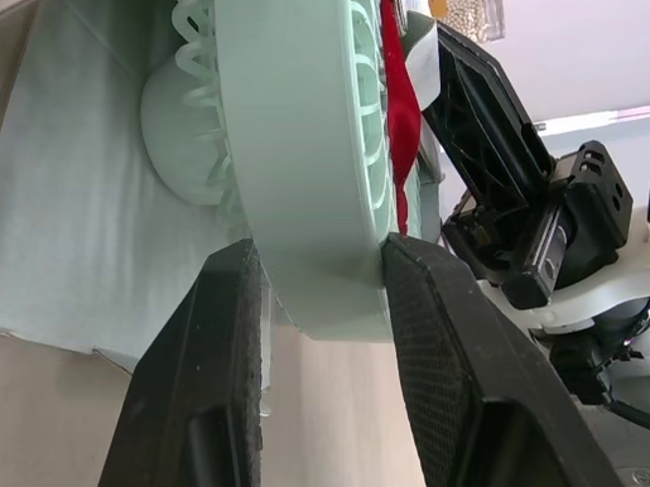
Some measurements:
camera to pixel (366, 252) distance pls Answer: About 9.2 centimeters.
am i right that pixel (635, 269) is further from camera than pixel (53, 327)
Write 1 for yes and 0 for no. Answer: 1
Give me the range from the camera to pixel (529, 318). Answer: About 19.1 centimeters.
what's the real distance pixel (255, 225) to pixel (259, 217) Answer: About 0.2 centimeters.
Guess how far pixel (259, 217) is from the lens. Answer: About 8.8 centimeters.
